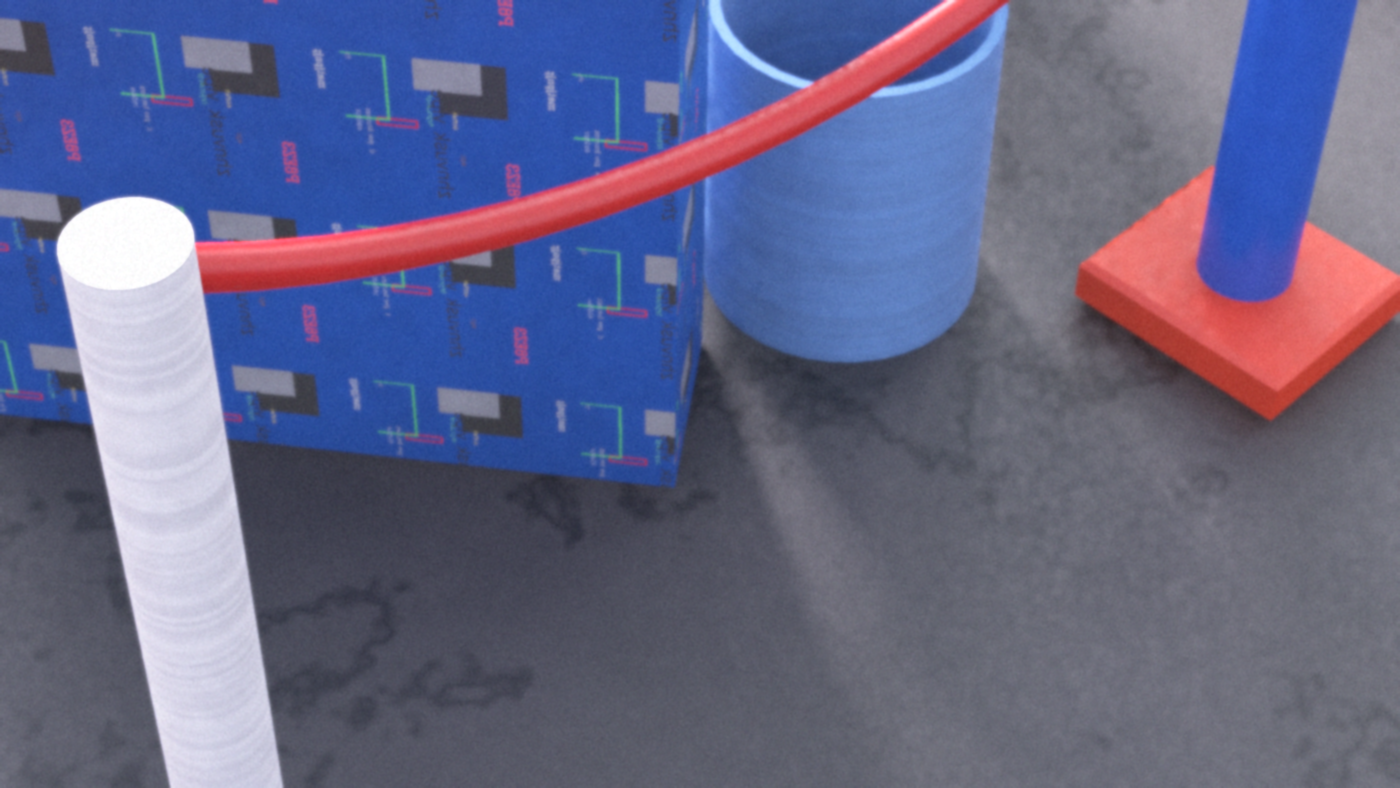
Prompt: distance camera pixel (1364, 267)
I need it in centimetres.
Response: 74

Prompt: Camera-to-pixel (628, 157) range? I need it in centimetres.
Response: 62

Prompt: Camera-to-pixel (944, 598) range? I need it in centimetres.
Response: 68

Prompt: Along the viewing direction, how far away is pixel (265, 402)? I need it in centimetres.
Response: 70

